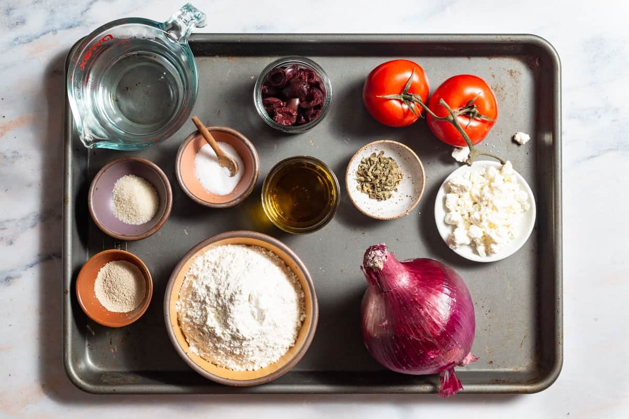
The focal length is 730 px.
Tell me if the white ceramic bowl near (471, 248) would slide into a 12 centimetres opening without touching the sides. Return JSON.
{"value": true}
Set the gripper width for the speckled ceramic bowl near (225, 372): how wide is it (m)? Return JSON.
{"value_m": 0.134}
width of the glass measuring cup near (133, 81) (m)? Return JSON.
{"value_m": 0.116}
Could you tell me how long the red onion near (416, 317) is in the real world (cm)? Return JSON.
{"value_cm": 13.9}
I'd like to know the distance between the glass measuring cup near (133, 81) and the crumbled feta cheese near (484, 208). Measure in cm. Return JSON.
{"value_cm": 33.7}
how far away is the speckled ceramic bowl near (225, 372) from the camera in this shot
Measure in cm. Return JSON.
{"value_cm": 63.2}
